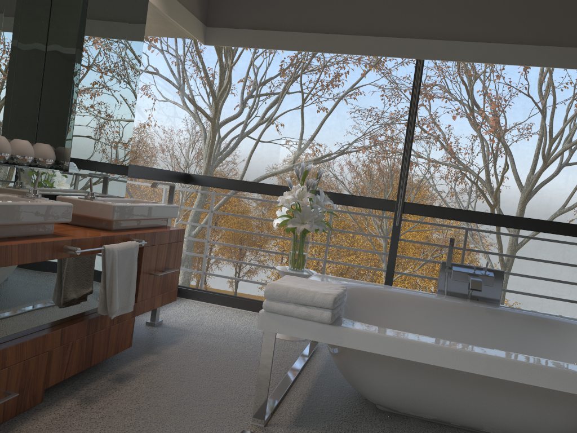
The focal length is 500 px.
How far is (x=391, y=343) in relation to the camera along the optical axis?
2056 mm

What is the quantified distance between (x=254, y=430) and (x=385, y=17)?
124 inches

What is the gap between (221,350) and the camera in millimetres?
3116

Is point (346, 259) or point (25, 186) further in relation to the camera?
point (346, 259)

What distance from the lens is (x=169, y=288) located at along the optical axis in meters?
3.18

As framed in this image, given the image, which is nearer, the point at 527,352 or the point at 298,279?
the point at 298,279

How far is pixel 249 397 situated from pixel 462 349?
3.53ft

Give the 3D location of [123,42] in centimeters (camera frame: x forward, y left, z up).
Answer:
(310, 102, 105)

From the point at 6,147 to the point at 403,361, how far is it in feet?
6.94

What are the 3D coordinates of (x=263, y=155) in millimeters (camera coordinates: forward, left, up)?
(6467, 325, 727)

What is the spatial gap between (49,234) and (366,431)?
1680 millimetres

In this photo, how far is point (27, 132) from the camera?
275 centimetres

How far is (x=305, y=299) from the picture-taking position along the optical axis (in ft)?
6.94

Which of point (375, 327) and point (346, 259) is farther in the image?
point (346, 259)

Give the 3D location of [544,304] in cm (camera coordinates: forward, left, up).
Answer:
(502, -257, -93)

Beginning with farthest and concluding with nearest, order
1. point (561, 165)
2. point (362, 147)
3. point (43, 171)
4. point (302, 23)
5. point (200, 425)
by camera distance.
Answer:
1. point (561, 165)
2. point (362, 147)
3. point (302, 23)
4. point (43, 171)
5. point (200, 425)

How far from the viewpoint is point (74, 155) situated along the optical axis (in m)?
2.80

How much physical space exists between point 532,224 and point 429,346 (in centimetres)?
212

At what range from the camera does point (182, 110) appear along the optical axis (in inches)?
251

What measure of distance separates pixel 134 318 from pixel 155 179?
1.31 meters

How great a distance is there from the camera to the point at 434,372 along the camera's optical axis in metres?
2.24

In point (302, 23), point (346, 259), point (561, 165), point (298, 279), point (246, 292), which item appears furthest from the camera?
point (346, 259)

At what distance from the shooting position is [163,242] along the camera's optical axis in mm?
3017
